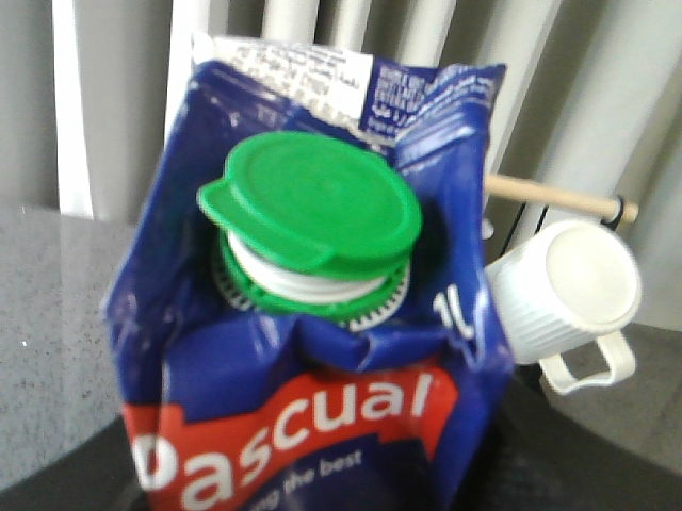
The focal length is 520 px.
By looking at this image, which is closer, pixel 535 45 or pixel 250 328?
pixel 250 328

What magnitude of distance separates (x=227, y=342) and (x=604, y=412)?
0.46 m

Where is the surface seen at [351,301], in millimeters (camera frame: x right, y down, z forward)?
(1, 10, 77)

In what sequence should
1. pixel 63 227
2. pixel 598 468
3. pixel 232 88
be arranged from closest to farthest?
1. pixel 598 468
2. pixel 232 88
3. pixel 63 227

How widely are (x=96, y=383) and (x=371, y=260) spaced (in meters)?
0.35

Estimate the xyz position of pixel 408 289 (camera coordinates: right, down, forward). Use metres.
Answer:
(0.011, 0.009, 0.084)

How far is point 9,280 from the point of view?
1.463ft

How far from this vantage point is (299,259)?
2.74 inches

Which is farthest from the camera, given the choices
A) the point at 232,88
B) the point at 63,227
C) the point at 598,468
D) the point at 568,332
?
the point at 63,227

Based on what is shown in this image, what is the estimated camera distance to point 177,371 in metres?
0.07

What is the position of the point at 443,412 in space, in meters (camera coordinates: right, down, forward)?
(0.015, 0.026, 0.078)

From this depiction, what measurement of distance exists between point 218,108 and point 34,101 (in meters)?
0.55

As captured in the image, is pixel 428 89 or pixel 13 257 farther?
pixel 13 257

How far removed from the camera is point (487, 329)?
69 mm

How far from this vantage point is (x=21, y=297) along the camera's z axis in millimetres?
430

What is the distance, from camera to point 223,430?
7.1 cm

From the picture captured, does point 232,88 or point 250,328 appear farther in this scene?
point 232,88

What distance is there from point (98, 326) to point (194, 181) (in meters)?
0.38

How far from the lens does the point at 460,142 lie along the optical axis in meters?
0.09

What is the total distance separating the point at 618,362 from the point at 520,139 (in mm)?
265

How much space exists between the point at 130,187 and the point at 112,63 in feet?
0.43

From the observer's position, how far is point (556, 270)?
324 millimetres

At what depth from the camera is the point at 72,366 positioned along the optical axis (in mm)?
376
